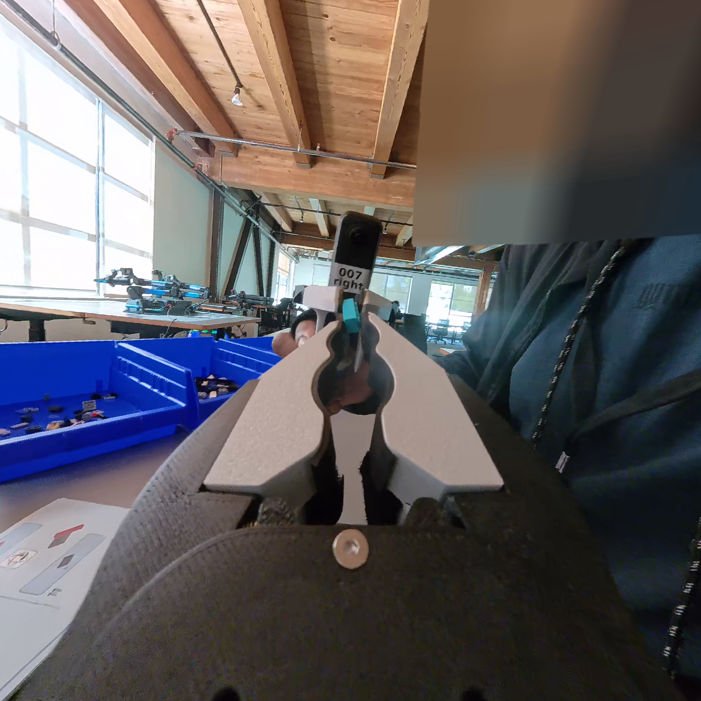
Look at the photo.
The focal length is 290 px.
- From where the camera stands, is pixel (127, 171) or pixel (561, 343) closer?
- Pixel (561, 343).
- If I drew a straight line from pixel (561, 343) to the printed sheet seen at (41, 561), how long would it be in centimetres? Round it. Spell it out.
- Forty-seven centimetres.
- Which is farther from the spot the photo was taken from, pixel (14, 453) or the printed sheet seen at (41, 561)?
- Pixel (14, 453).
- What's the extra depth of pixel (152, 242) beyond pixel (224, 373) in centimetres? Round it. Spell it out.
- Three hundred twenty-one centimetres.
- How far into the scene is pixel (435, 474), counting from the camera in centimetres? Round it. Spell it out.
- Seven centimetres.
